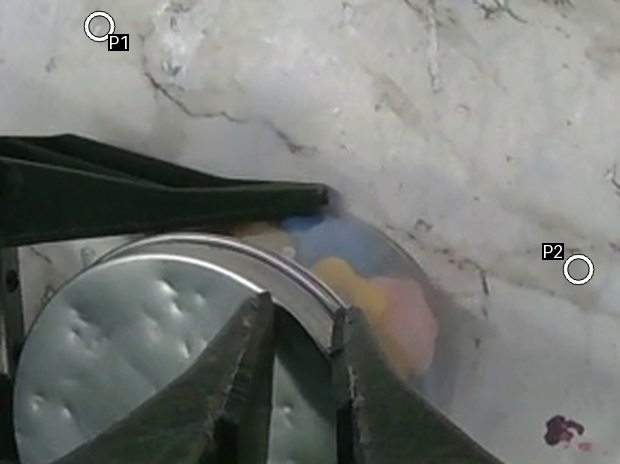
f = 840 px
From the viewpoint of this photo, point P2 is 19.3 cm away.
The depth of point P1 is 23.3 cm.
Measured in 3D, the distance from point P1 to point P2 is 14.4 cm.
